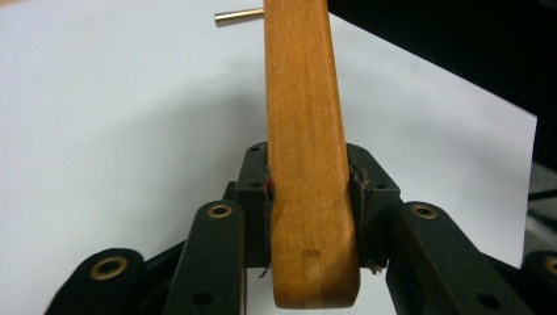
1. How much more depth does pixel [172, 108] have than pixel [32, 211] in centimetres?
6.9 centimeters
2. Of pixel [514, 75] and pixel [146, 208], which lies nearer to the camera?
Pixel [146, 208]
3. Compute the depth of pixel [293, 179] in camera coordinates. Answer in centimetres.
8.6 centimeters
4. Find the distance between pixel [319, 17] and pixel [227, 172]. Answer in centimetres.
13.2 centimeters
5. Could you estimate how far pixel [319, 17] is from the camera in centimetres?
10.9 centimeters
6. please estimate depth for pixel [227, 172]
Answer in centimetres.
21.1 centimeters
